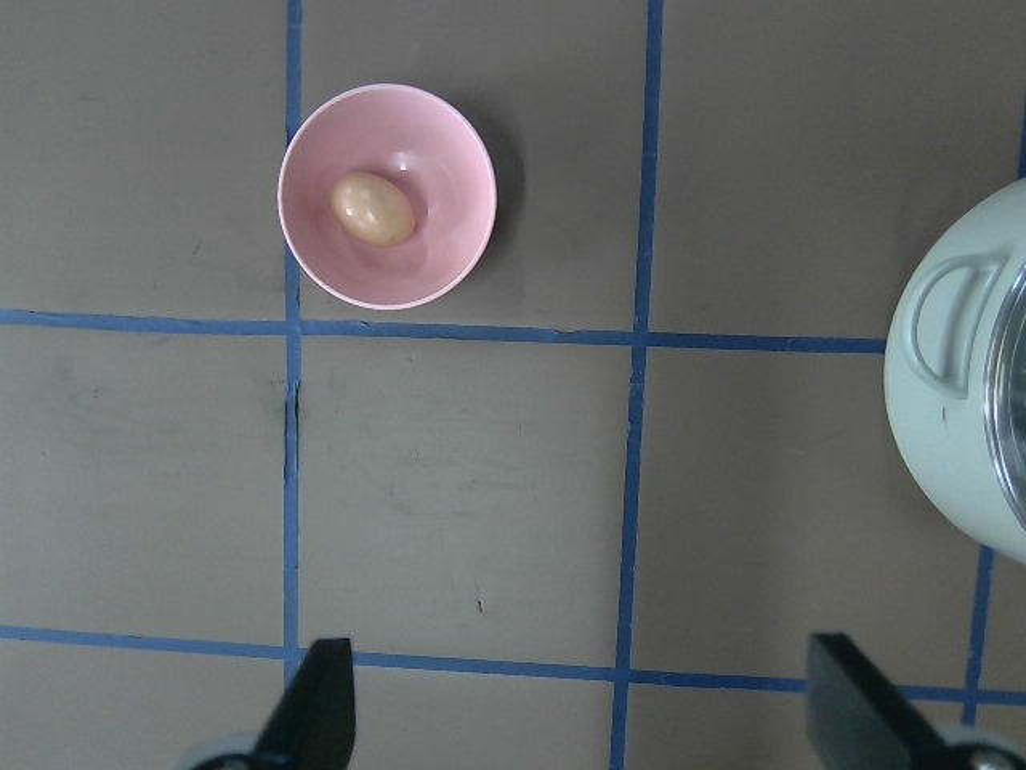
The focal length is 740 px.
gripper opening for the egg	6cm
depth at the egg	49cm
